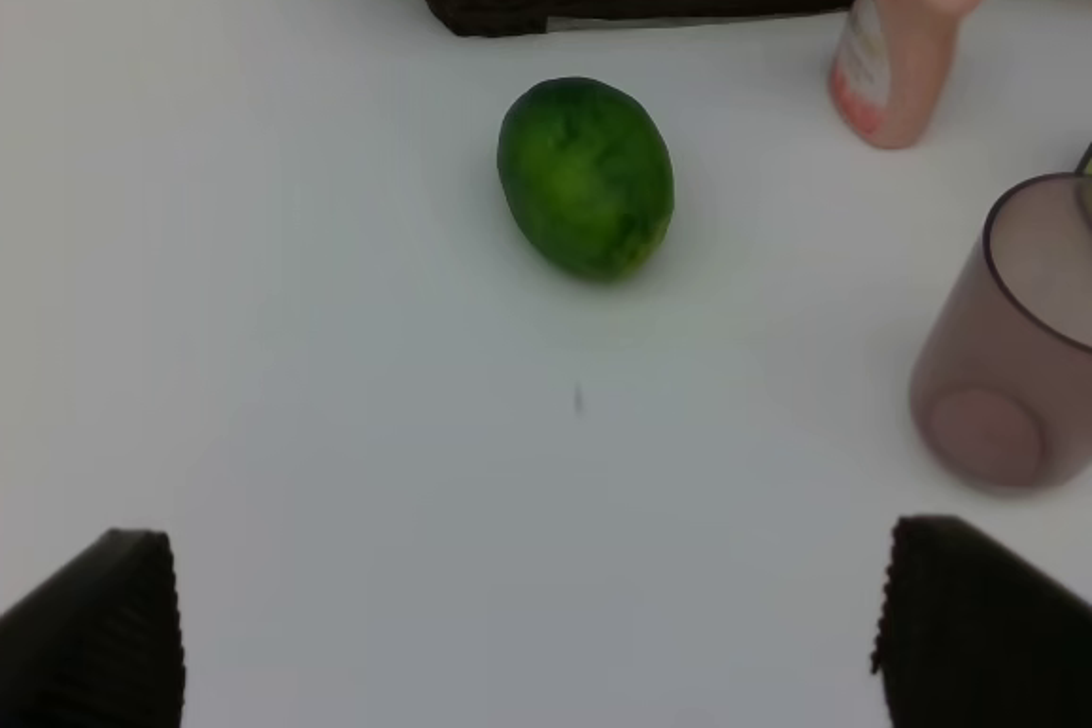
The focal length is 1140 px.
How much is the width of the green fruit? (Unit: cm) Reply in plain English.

About 6.4 centimetres, judging by the image.

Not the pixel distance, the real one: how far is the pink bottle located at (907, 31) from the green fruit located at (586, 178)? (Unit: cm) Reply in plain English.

~14.0 centimetres

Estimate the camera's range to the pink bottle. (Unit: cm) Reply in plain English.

That's 44.5 centimetres.

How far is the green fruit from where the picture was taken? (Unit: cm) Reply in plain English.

42.0 centimetres.

